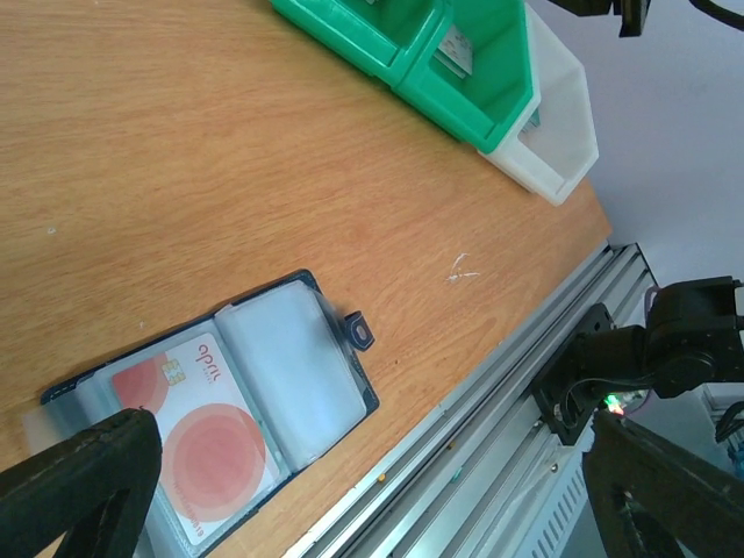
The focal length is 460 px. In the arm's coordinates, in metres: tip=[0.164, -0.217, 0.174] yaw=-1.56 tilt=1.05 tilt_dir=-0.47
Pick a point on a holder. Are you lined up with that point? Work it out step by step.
Holder: pixel (297, 372)
Where the gripper would land if it went straight down: (150, 456)
Error right in the image ≈ 0.067 m
Error up in the image ≈ 0.048 m
Image right, in the arm's axes = (cos(yaw), sin(yaw)) = (cos(-1.56), sin(-1.56)) = (0.011, -1.000)
Image up, in the arm's axes = (-sin(yaw), cos(yaw)) = (1.000, 0.011)
Move = error right * image right + error up * image up = 0.067 * (0.011, -1.000) + 0.048 * (1.000, 0.011) = (0.049, -0.066) m
Target = tip + move = (0.164, -0.217) + (0.049, -0.066) = (0.213, -0.283) m
Length of the move = sqrt(0.049^2 + (-0.066)^2) = 0.082 m
Lined up (within 0.02 m)? 0.082 >= 0.02, so no
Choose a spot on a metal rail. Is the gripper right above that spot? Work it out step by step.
Metal rail: pixel (510, 407)
Where the gripper would land if it went straight down: (150, 456)
Error right in the image ≈ 0.286 m
Error up in the image ≈ 0.052 m
Image right, in the arm's axes = (cos(yaw), sin(yaw)) = (cos(-1.56), sin(-1.56)) = (0.011, -1.000)
Image up, in the arm's axes = (-sin(yaw), cos(yaw)) = (1.000, 0.011)
Move = error right * image right + error up * image up = 0.286 * (0.011, -1.000) + 0.052 * (1.000, 0.011) = (0.055, -0.285) m
Target = tip + move = (0.164, -0.217) + (0.055, -0.285) = (0.219, -0.502) m
Length of the move = sqrt(0.055^2 + (-0.285)^2) = 0.290 m
Lined up (within 0.02 m)? 0.290 >= 0.02, so no
